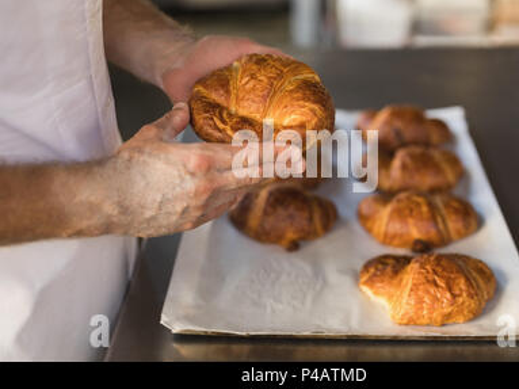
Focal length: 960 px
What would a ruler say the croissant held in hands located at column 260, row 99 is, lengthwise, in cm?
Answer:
13.9cm.
